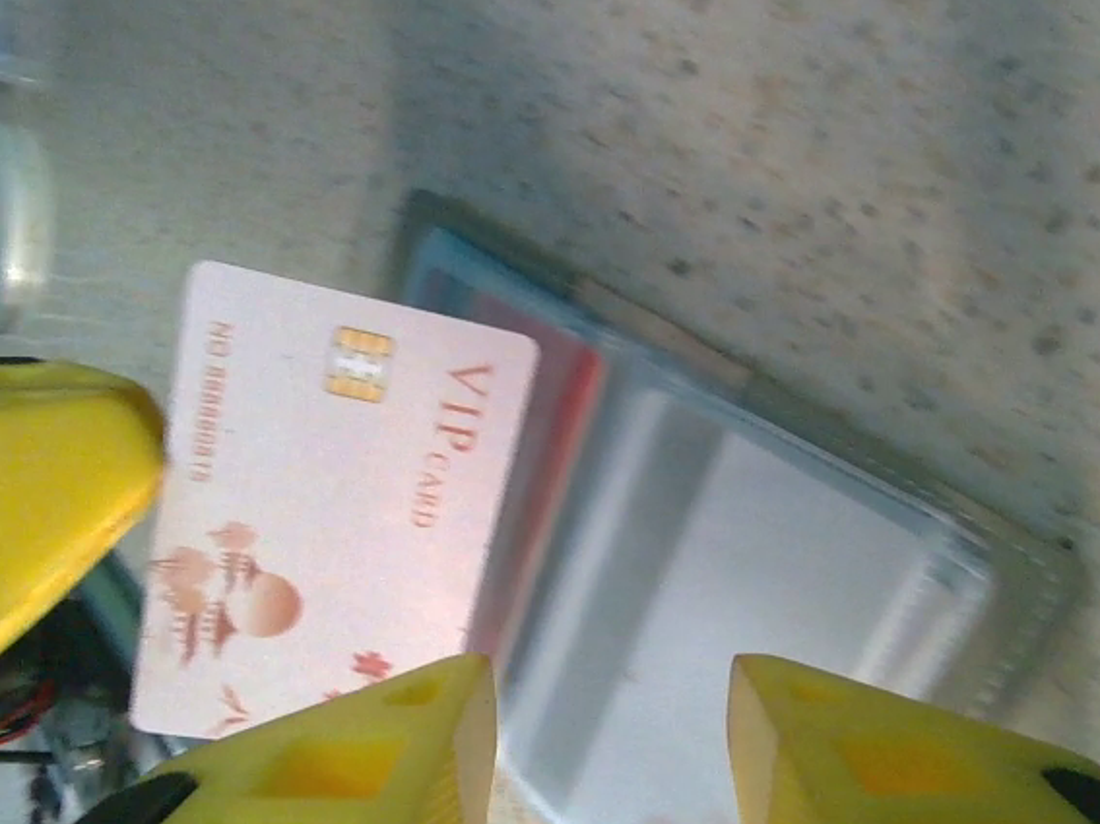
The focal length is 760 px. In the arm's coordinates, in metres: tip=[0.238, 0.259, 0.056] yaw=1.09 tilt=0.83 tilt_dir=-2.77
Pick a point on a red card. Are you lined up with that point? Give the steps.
Red card: at (563, 446)
Spot straight below the gripper: (754, 636)
Gap right in the picture ~ -0.039 m
Gap up in the picture ~ 0.030 m
Picture right, in the arm's axes = (cos(yaw), sin(yaw)) = (cos(1.09), sin(1.09)) = (0.462, 0.887)
Picture up, in the arm's axes = (-sin(yaw), cos(yaw)) = (-0.887, 0.462)
Move = gap right * picture right + gap up * picture up = -0.039 * (0.462, 0.887) + 0.030 * (-0.887, 0.462) = (-0.045, -0.021) m
Goal = tip + move = (0.238, 0.259) + (-0.045, -0.021) = (0.193, 0.238) m
Distance to move = sqrt((-0.045)**2 + (-0.021)**2) = 0.050 m
Lined up (within 0.02 m)? 0.050 >= 0.02, so no
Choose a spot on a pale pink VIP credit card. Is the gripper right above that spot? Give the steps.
Pale pink VIP credit card: at (336, 501)
Spot straight below the gripper: (754, 636)
Gap right in the picture ~ -0.055 m
Gap up in the picture ~ 0.022 m
Picture right, in the arm's axes = (cos(yaw), sin(yaw)) = (cos(1.09), sin(1.09)) = (0.462, 0.887)
Picture up, in the arm's axes = (-sin(yaw), cos(yaw)) = (-0.887, 0.462)
Move = gap right * picture right + gap up * picture up = -0.055 * (0.462, 0.887) + 0.022 * (-0.887, 0.462) = (-0.045, -0.039) m
Goal = tip + move = (0.238, 0.259) + (-0.045, -0.039) = (0.193, 0.220) m
Distance to move = sqrt((-0.045)**2 + (-0.039)**2) = 0.060 m
Lined up (within 0.02 m)? 0.060 >= 0.02, so no
